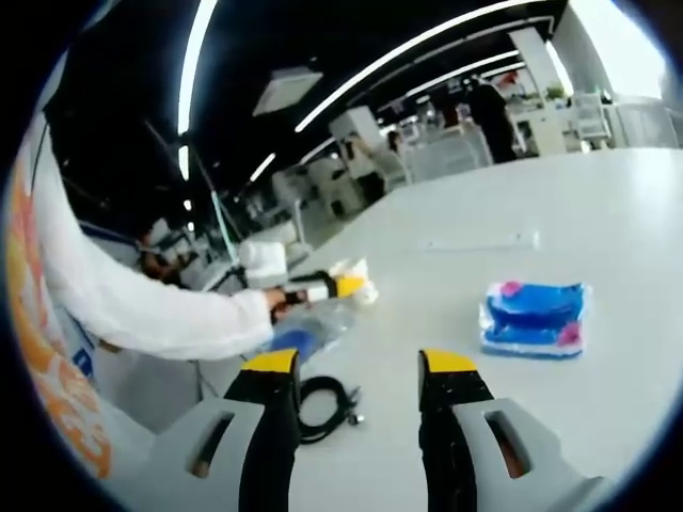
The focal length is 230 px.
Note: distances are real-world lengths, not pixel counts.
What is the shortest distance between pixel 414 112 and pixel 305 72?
1800mm

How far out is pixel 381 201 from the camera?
1077 mm

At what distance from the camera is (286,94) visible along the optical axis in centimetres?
276.2

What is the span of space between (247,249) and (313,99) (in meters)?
4.165

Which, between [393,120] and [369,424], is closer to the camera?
[369,424]

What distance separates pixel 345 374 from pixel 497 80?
15.624ft

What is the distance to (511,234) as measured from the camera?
360 mm

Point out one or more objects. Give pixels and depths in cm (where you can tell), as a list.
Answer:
- blue packet (531,317): 18.7 cm
- white sleeve (140,300)
- cup (354,274): 37.7 cm
- coiled black cable (323,408)

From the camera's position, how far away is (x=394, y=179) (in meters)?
3.045

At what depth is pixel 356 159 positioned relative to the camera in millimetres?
3202

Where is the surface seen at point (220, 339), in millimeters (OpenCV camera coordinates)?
(-185, 125, 255)

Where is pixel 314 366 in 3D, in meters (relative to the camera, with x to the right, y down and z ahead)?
(-0.064, 0.188, 0.325)

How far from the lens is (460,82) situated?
7.316 ft

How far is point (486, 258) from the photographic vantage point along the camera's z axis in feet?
1.144

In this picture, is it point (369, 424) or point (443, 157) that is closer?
point (369, 424)

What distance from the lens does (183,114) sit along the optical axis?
164.3 cm

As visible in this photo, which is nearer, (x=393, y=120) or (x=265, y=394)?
(x=265, y=394)

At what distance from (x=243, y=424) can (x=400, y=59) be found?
4.755 meters
